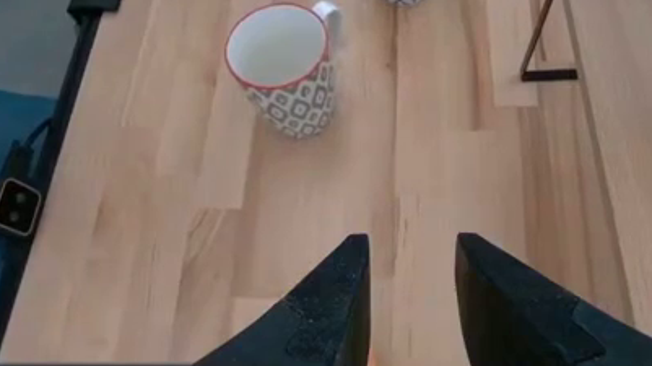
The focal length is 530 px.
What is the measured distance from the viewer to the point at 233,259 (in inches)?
18.57

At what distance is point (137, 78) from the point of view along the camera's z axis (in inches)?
22.20

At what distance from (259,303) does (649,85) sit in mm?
337

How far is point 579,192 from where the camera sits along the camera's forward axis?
0.446m

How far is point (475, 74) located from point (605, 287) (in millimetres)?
229

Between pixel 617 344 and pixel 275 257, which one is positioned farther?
pixel 275 257

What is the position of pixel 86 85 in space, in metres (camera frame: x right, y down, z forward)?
(-0.251, -0.104, 0.570)

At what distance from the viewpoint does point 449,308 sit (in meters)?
0.428

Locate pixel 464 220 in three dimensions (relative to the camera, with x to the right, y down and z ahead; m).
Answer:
(0.121, 0.033, 0.454)

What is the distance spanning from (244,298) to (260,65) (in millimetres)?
199

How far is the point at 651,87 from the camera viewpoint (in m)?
0.316

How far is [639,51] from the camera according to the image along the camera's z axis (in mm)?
327

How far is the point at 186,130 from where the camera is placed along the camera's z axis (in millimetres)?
530

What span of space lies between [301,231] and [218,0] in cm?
29.2

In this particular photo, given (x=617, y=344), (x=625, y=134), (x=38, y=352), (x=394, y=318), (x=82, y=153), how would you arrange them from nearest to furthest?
(x=617, y=344)
(x=625, y=134)
(x=394, y=318)
(x=38, y=352)
(x=82, y=153)

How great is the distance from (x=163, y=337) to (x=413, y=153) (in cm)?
26.9

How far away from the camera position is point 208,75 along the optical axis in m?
0.553

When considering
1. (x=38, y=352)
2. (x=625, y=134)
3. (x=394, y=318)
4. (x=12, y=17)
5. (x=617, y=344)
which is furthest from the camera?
(x=12, y=17)

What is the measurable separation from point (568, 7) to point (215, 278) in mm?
354

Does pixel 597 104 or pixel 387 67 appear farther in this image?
pixel 387 67

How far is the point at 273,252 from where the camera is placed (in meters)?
0.468

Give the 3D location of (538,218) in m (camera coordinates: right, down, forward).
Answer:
(0.185, 0.031, 0.444)
